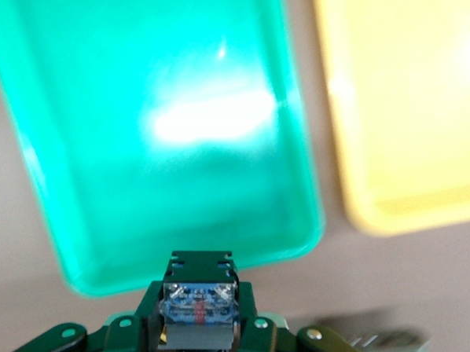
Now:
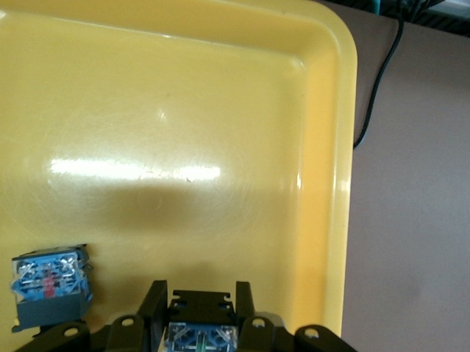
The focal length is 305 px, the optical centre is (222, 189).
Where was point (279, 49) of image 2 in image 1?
out of view
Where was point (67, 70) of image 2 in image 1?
out of view
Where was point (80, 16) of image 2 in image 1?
out of view
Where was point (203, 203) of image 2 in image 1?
out of view
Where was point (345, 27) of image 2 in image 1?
out of view
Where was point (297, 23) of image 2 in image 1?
out of view
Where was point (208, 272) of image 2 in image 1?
out of view
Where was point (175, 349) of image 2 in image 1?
moved
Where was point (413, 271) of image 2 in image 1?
out of view
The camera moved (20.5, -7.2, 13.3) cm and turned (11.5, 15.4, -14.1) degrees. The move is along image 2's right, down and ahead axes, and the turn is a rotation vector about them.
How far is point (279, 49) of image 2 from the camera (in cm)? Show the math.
In image 1: out of view, so can't triangulate
Estimated depth ~ 22.1 cm
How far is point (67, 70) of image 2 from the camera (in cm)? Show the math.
In image 1: out of view, so can't triangulate
Estimated depth ~ 19.3 cm
